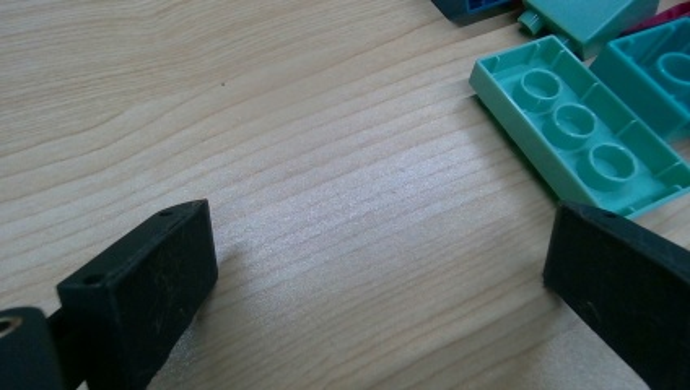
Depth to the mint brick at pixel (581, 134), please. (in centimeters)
Around 10.7 centimeters

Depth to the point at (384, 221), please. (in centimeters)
Around 10.4 centimeters

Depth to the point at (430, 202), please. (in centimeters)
Around 10.7 centimeters

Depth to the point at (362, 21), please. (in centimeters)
Around 14.4 centimeters

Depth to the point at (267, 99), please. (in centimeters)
Around 12.5 centimeters

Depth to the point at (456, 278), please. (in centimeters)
Around 9.7 centimeters

